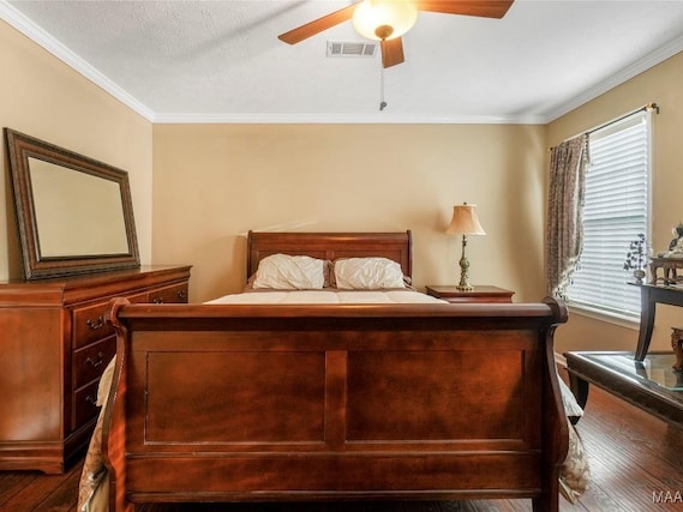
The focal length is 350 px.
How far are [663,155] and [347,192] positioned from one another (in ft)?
8.54

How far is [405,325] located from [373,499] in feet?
2.29

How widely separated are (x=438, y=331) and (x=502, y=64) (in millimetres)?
2329

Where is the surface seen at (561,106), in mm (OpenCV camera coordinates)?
(2209, -1509, 3523)

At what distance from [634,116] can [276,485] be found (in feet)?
11.4

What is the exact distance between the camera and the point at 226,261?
3.82 metres

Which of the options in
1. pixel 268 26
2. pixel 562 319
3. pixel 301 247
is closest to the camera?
pixel 562 319

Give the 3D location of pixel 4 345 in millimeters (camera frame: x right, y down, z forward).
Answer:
(-1767, 471, 1875)

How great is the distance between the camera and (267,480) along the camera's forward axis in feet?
4.62

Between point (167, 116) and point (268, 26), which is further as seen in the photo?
point (167, 116)

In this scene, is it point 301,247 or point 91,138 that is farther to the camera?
point 301,247

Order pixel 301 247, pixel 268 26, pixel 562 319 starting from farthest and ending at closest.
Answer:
pixel 301 247 > pixel 268 26 > pixel 562 319

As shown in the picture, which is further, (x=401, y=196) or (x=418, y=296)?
(x=401, y=196)

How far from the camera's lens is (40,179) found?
90.1 inches

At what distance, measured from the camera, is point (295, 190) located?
3.82 meters

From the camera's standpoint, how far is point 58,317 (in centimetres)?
189

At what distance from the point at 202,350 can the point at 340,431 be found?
65 centimetres

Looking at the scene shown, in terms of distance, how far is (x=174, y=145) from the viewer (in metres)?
3.82

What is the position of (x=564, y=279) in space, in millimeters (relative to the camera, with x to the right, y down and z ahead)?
(2169, 232, 3403)

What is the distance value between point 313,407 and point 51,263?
1948mm

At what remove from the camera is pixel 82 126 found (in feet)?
9.12

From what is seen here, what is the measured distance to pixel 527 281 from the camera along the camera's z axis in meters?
3.89

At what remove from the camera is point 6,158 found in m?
2.11
